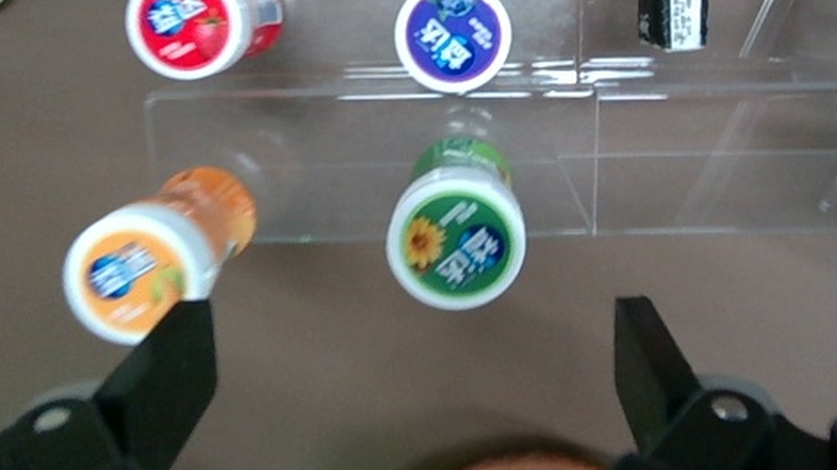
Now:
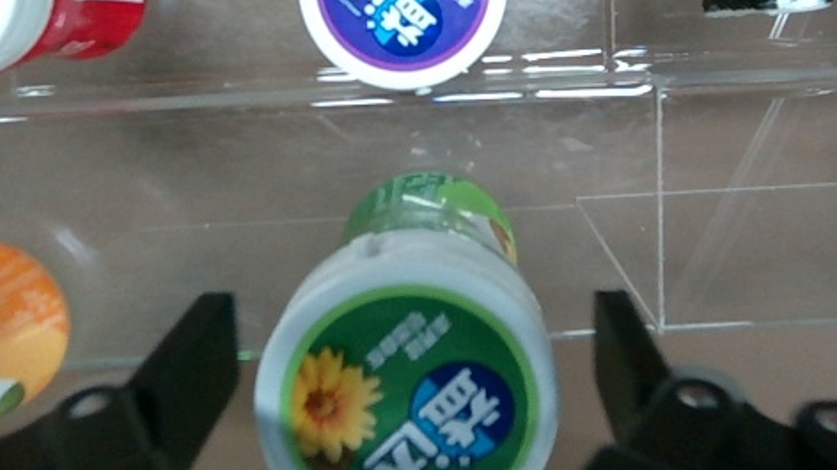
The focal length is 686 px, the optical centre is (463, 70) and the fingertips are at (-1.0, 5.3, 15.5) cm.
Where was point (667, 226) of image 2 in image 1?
[601, 174]
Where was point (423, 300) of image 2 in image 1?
[465, 197]
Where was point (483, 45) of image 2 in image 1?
[495, 73]
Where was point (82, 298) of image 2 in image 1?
[263, 202]
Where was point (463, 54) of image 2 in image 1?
[485, 74]
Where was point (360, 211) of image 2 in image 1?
[423, 158]
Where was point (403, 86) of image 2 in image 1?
[451, 90]
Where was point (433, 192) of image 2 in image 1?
[465, 149]
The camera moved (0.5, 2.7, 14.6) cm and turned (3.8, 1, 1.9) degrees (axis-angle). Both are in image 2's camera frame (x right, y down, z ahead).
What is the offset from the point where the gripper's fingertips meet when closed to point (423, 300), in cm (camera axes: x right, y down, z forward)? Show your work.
In image 1: (465, 197)
Lens distortion: too large to triangulate
Depth by eye ~ 11.8 cm
Right of the camera = (x - centre x) * depth / focal length = (423 - 463) * 11.8 / 686 = -0.7 cm
Down from the camera = (y - centre y) * depth / focal length = (300 - 70) * 11.8 / 686 = 4.0 cm
Offset = (right, down, depth) - fingertips = (-0.7, 4.0, 11.8) - (-1.0, 5.3, 15.5) = (0.3, -1.3, -3.7) cm
Is that point where the fingertips would close? maybe
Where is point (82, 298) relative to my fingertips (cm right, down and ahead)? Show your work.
In image 1: (263, 202)
Lens distortion: small
Without the rotation = (263, 202) rotated by (-3.8, -1, -1.9) degrees = (252, 258)
Parallax in x = 252 - 82 = 170 px
Pixels from centre = 252 - 463 = -211 px
Depth = (focal length * move right - pixels from centre * move ahead) / parallax = (686 * 0.5 - (-211) * 14.6) / 170 = (343 - (-3080.6)) / 170 = 3423.6 / 170 = 20.1 cm
Right of the camera ~ -11.3 cm
Down from the camera ~ 6.8 cm
Offset = (right, down, depth) - fingertips = (-11.3, 6.8, 20.1) - (-1.0, 5.3, 15.5) = (-10.3, 1.5, 4.6) cm
Is that point where the fingertips would close? no
